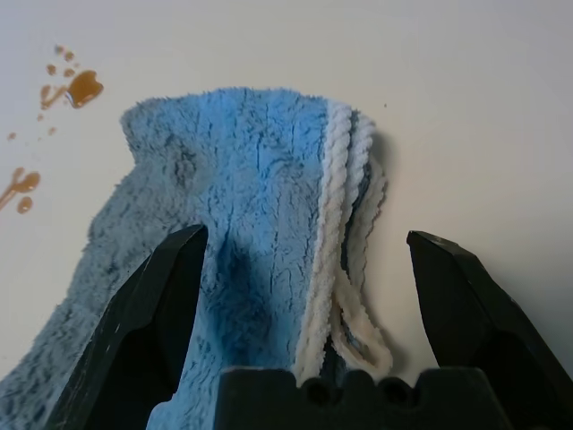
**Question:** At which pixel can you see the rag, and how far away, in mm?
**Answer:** (252,196), 134 mm

